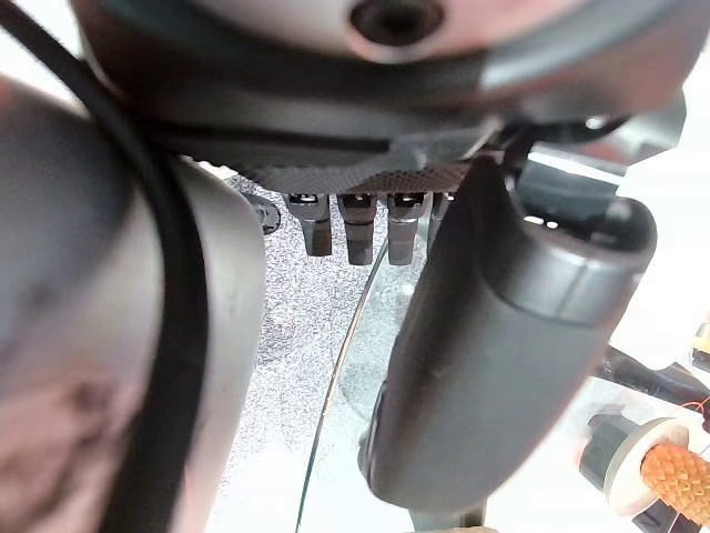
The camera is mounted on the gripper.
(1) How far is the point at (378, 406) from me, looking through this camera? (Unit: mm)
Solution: 81 millimeters
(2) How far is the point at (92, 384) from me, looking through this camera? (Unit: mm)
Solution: 54 millimeters
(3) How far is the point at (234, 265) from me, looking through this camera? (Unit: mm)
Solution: 73 millimeters
